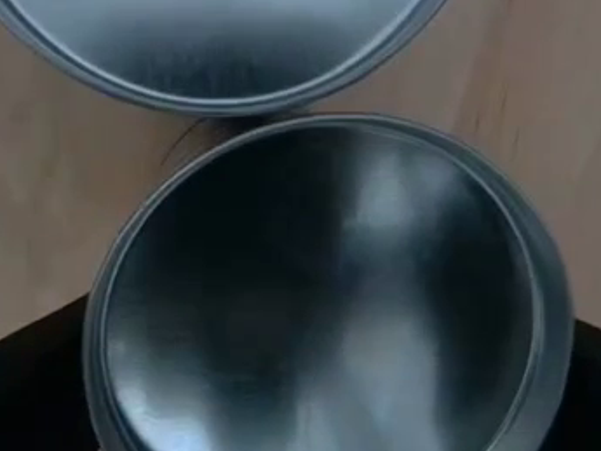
Question: Please compare point (192, 119) and point (204, 175) and say which is nearer to the camera.
Answer: point (204, 175)

Question: Report the depth value at point (391, 79). In cm, please.
Answer: 17.1

Question: Kindly provide the distance between point (331, 422) and point (204, 175). In cm, please.
Answer: 4.2

Question: How far into the scene is point (331, 422), counting from the camera? In cm, please.
Answer: 8.5

Question: Is point (408, 150) or is point (499, 87) the farther one from the camera?
Answer: point (499, 87)

Question: Checking: how far is point (286, 272) from my camera right now? In cm, please.
Answer: 8.6

Question: How much is the distance from point (408, 150) to point (499, 87)? In cm, please.
Answer: 10.8

Question: Quick check: how far is point (391, 79) from point (192, 119)? In cm, please.
Answer: 6.0

